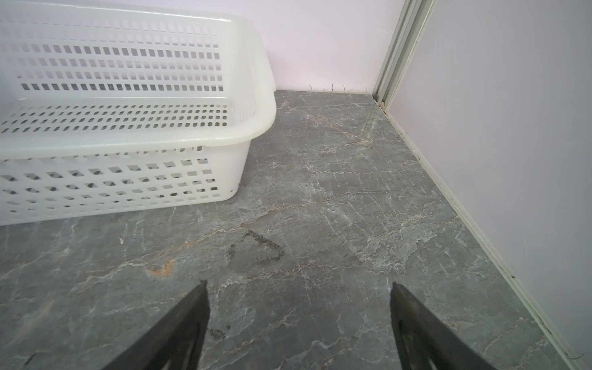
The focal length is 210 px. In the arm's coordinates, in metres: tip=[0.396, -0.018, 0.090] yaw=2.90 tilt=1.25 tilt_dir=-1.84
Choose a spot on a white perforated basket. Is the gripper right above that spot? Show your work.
White perforated basket: at (138, 102)
Spot straight below the gripper: (288, 334)
Error right in the picture ≈ -0.229 m
Error up in the picture ≈ 0.259 m
Picture right, in the arm's axes = (cos(yaw), sin(yaw)) = (cos(2.90), sin(2.90)) = (-0.971, 0.239)
Picture up, in the arm's axes = (-sin(yaw), cos(yaw)) = (-0.239, -0.971)
Move = error right * picture right + error up * picture up = -0.229 * (-0.971, 0.239) + 0.259 * (-0.239, -0.971) = (0.160, -0.306) m
Target = tip + move = (0.396, -0.018) + (0.160, -0.306) = (0.556, -0.324) m
Distance to move = sqrt(0.160^2 + (-0.306)^2) = 0.345 m
Lined up (within 0.02 m)? 0.345 >= 0.02, so no
